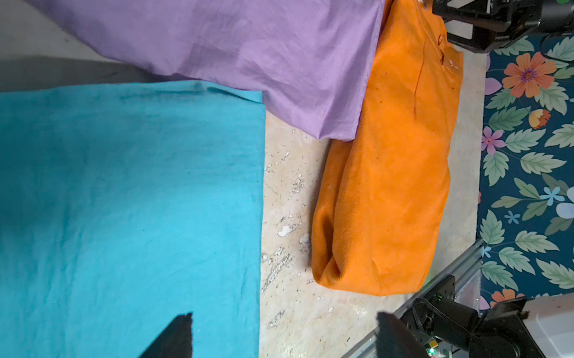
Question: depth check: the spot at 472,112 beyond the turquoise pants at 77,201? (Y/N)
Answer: Y.

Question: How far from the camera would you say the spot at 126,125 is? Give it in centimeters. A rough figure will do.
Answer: 14 centimeters.

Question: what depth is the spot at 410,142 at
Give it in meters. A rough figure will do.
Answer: 0.32 meters.

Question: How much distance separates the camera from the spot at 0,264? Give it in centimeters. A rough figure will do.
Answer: 12 centimeters.

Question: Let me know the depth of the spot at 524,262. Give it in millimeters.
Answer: 647 millimeters.

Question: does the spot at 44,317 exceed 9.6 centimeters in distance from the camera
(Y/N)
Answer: Y.

